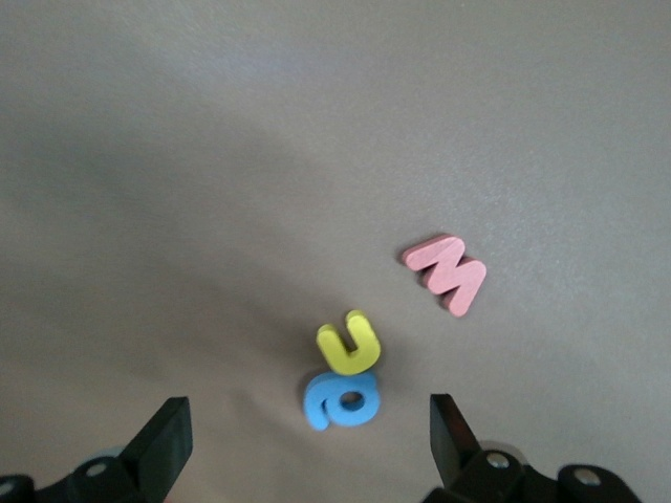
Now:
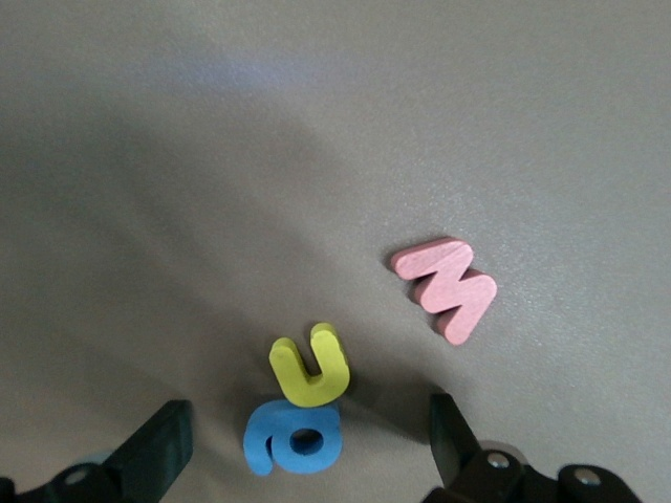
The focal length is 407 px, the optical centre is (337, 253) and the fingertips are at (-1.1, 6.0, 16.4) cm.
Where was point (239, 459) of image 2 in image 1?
[301, 419]
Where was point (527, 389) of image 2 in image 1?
[520, 345]
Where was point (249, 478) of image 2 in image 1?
[311, 433]
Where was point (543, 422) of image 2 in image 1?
[536, 370]
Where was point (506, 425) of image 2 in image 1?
[507, 375]
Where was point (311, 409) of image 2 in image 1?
[353, 376]
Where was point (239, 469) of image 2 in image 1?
[302, 427]
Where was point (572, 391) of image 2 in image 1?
[558, 343]
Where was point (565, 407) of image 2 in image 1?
[553, 356]
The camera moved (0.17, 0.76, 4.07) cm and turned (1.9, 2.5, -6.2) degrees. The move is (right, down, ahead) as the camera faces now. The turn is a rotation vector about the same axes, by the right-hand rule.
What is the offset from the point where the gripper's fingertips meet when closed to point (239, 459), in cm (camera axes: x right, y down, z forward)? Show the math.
Same point in image 1: (301, 419)
Lens distortion: small
Without the rotation = (301, 419) rotated by (-1.9, -2.5, 6.2) degrees = (264, 430)
Shift in y = 430 - 459 = -29 px
Pixels from centre = 430 - 253 = 177 px
Depth = (focal length × move down - pixels from centre × move ahead) / shift = (407 × 0.76 - 177 × 4.07) / (-29) = (309.32 - 720.39) / (-29) = -411.07 / (-29) = 14.2 cm
Right of the camera = (x - centre x) × depth / focal length = (239 - 337) × 14.2 / 407 = -3.4 cm
Down from the camera = (y - centre y) × depth / focal length = (459 - 253) × 14.2 / 407 = 7.2 cm
From the fingertips = (right, down, depth) - fingertips = (-3.4, 7.2, 14.2) - (-1.1, 6.0, 16.4) = (-2.3, 1.2, -2.2) cm
If I closed now, would that point be between the fingertips? maybe
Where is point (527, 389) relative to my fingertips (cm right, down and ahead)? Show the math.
Same point in image 1: (520, 345)
Lens distortion: small
Without the rotation = (520, 345) rotated by (-1.9, -2.5, 6.2) degrees = (489, 376)
Shift in x = 489 - 527 = -38 px
Pixels from centre = 489 - 337 = 152 px
Depth = (focal length × move right - pixels from centre × move ahead) / shift = (407 × 0.17 - 152 × 4.07) / (-38) = (69.19 - 618.64) / (-38) = -549.45 / (-38) = 14.5 cm
Right of the camera = (x - centre x) × depth / focal length = (527 - 337) × 14.5 / 407 = 6.8 cm
Down from the camera = (y - centre y) × depth / focal length = (389 - 253) × 14.5 / 407 = 4.8 cm
From the fingertips = (right, down, depth) - fingertips = (6.8, 4.8, 14.5) - (-1.1, 6.0, 16.4) = (7.9, -1.2, -1.9) cm
If I closed now, would that point be between the fingertips? no
